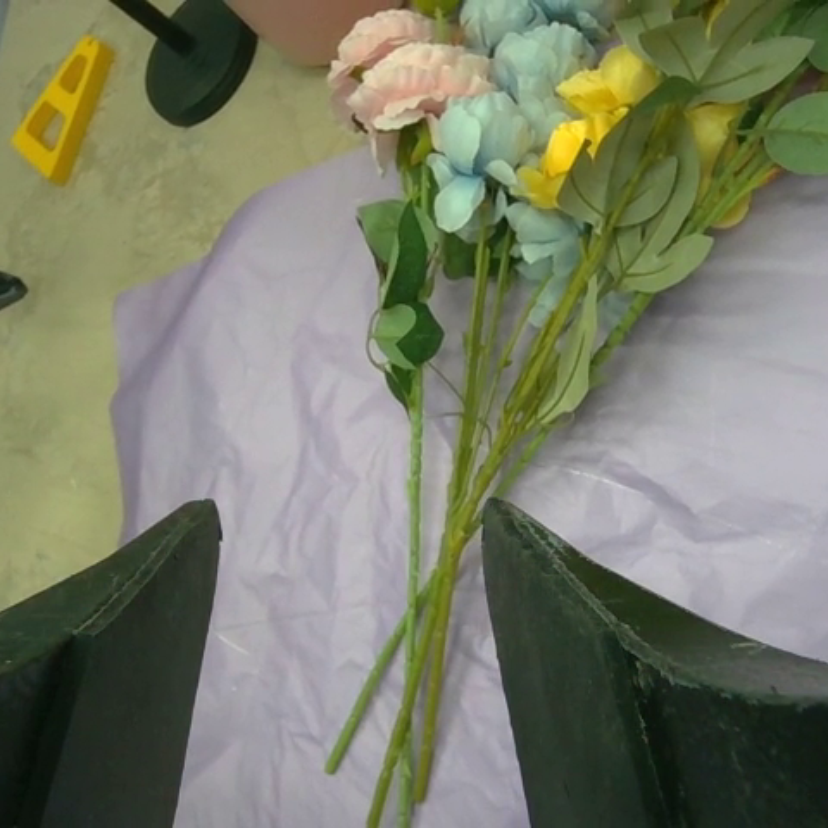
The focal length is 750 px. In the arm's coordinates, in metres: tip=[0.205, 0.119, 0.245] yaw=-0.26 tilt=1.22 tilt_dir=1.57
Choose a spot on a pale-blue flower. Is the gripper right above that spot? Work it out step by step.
Pale-blue flower: pixel (482, 133)
Where the gripper would land: (651, 618)
Error right in the picture ≈ -0.022 m
Error up in the picture ≈ 0.204 m
Picture right, in the arm's axes = (cos(yaw), sin(yaw)) = (cos(-0.26), sin(-0.26)) = (0.966, -0.257)
Picture up, in the arm's axes = (-sin(yaw), cos(yaw)) = (0.257, 0.966)
Move = error right × picture right + error up × picture up = -0.022 × (0.966, -0.257) + 0.204 × (0.257, 0.966) = (0.031, 0.203) m
Target = tip + move = (0.205, 0.119) + (0.031, 0.203) = (0.236, 0.322) m
Distance to move = √(0.031² + 0.203²) = 0.205 m
Lined up (within 0.02 m)? 0.205 ≥ 0.02, so no
